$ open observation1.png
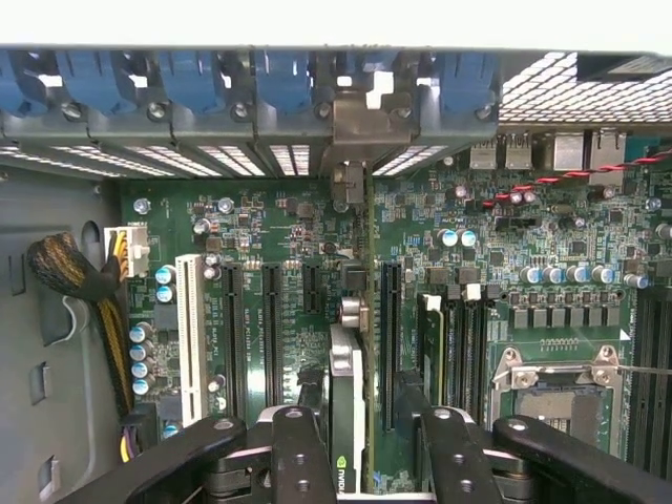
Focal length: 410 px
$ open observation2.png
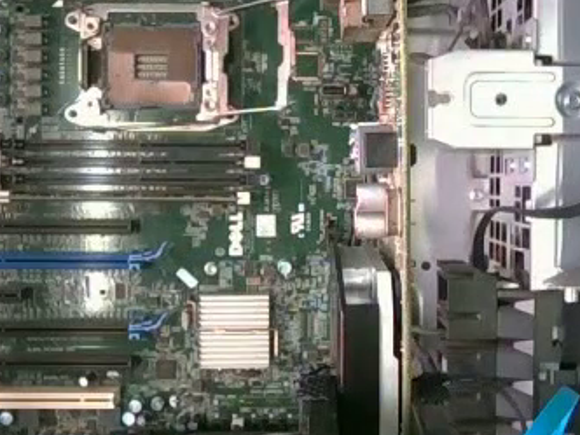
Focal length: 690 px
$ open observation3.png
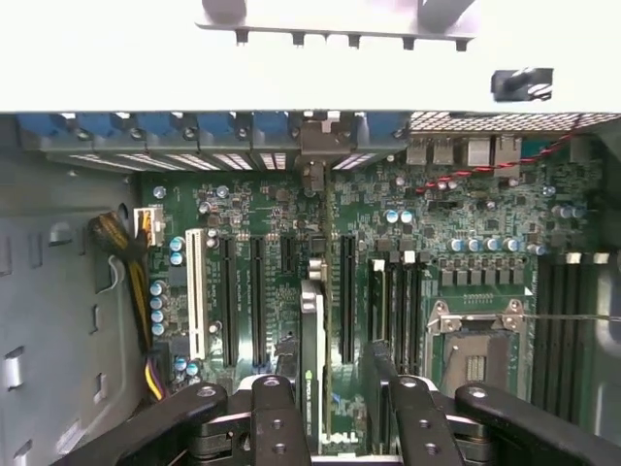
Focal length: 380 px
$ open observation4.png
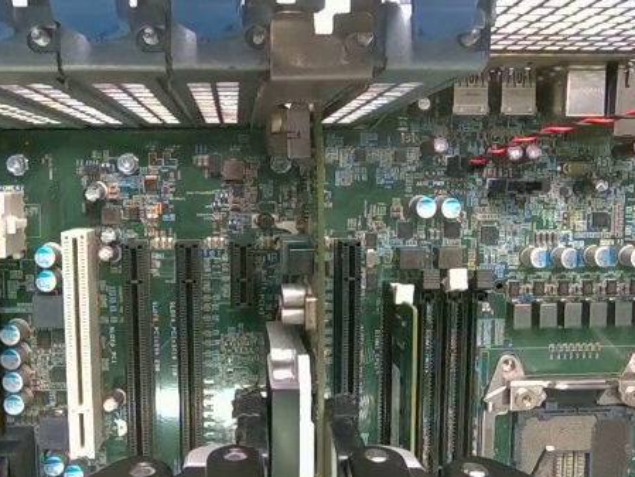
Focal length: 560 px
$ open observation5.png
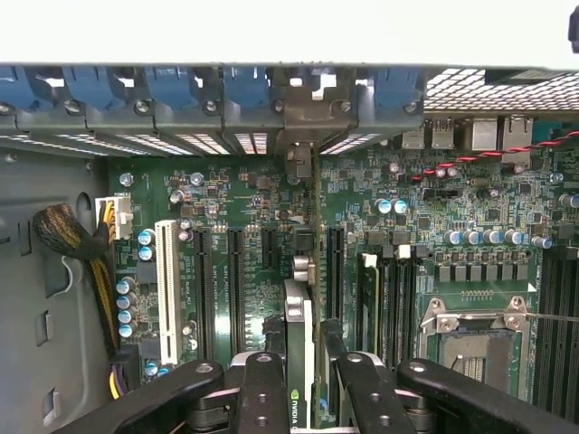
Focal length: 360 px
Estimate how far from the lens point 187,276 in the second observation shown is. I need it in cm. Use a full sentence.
From the lens, point 187,276 in the second observation shown is about 42.0 centimetres away.
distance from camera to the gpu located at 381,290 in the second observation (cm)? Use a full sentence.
Seen from the camera, the gpu located at 381,290 in the second observation lies at a depth of 14.0 centimetres.
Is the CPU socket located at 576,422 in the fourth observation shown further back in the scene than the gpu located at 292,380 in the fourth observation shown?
Yes.
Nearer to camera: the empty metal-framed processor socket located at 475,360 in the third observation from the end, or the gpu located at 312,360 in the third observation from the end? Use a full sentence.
When the empty metal-framed processor socket located at 475,360 in the third observation from the end and the gpu located at 312,360 in the third observation from the end are compared by distance to the camera, the closer is the gpu.
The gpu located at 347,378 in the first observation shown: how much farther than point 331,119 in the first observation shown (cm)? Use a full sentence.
The distance from the camera to the gpu located at 347,378 in the first observation shown minus the distance to point 331,119 in the first observation shown comes out to 4.3 centimetres.
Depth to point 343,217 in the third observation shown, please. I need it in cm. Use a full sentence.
The distance from the camera to point 343,217 in the third observation shown is 26.2 centimetres.
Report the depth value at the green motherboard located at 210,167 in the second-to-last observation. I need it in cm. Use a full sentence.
The camera is separated from the green motherboard located at 210,167 in the second-to-last observation by 21.0 centimetres.
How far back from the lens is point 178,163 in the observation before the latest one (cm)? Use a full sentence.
Looking through the camera, point 178,163 in the observation before the latest one is about 20.8 centimetres away.
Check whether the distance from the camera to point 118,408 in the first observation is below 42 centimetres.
Yes.
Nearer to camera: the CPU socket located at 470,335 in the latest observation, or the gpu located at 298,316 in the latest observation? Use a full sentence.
The CPU socket located at 470,335 in the latest observation and the gpu located at 298,316 in the latest observation differ in depth, and the closer of them is the gpu.
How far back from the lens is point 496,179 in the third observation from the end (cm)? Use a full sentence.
Measured from the camera, point 496,179 in the third observation from the end is 26.4 centimetres away.
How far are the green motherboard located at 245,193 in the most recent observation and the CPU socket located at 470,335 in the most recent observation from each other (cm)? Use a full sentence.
Between the green motherboard located at 245,193 in the most recent observation and the CPU socket located at 470,335 in the most recent observation, the distance is 17.3 centimetres.
